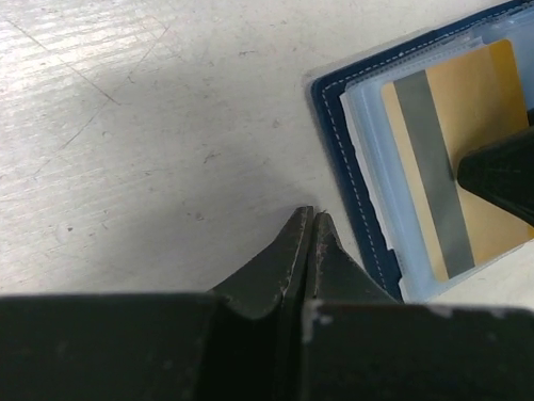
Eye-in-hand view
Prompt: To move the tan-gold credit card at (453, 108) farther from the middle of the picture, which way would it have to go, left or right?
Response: Right

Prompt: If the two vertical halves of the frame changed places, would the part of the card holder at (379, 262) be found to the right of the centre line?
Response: No

